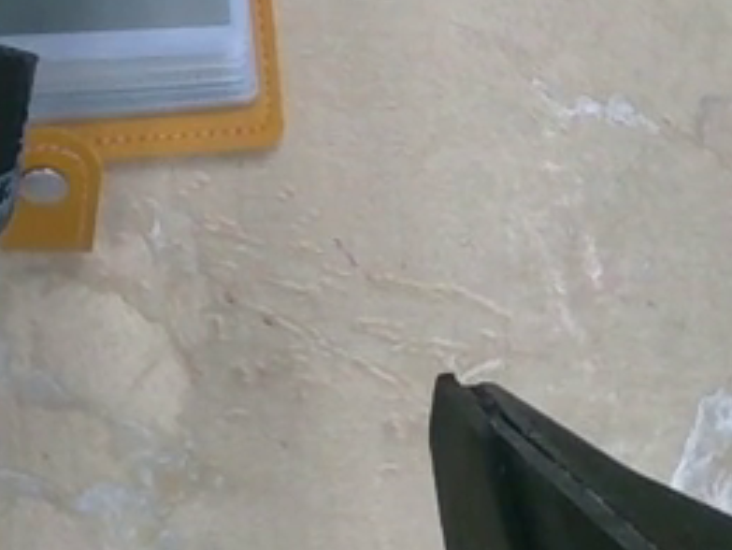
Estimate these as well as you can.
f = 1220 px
Measured from the camera, the surface at (430, 166) is 10.6 in away.
Measured point to point, the surface at (657, 506) and the surface at (105, 540) are 6.9 in apart.
In this photo, of the surface at (495, 436) and the surface at (433, 46), the one closer to the camera is the surface at (495, 436).
Relative to the camera, the surface at (105, 540) sits at a depth of 10.0 in.
